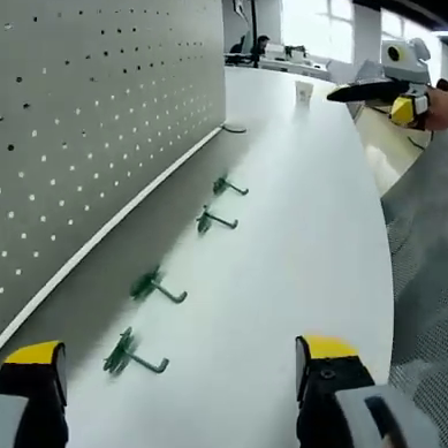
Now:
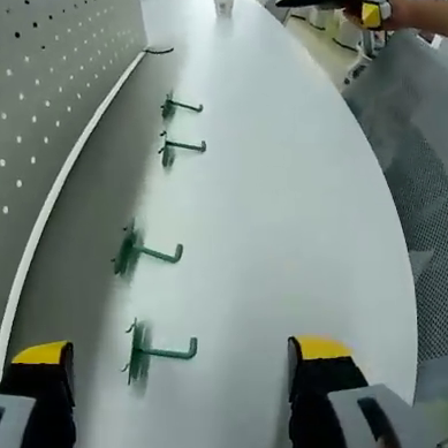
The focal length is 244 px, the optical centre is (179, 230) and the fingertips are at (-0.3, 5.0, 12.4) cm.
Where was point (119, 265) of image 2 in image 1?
[135, 291]
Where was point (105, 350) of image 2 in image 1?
[98, 346]
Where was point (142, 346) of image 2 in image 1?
[127, 350]
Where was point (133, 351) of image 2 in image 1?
[116, 348]
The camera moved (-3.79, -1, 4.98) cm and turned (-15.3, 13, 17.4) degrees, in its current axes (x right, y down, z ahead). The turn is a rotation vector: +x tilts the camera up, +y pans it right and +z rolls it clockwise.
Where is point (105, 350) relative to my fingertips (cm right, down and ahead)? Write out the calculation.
Same point in image 1: (98, 346)
Lens distortion: too large to triangulate
Estimated depth ≈ 14.9 cm
Right of the camera ≈ -5.1 cm
Down from the camera ≈ 8.3 cm
Offset = (right, down, depth) - fingertips = (-5.1, 8.3, 14.9) - (-0.3, 5.0, 12.4) = (-4.8, 3.3, 2.5) cm
If I closed now, would that point be between the fingertips? no
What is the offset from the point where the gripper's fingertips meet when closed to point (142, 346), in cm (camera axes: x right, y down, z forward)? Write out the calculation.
Same point in image 1: (127, 350)
Lens distortion: too large to triangulate
Estimated depth ≈ 15.0 cm
Right of the camera ≈ -2.5 cm
Down from the camera ≈ 7.8 cm
Offset = (right, down, depth) - fingertips = (-2.5, 7.8, 15.0) - (-0.3, 5.0, 12.4) = (-2.2, 2.8, 2.6) cm
If I closed now, would that point be between the fingertips? no
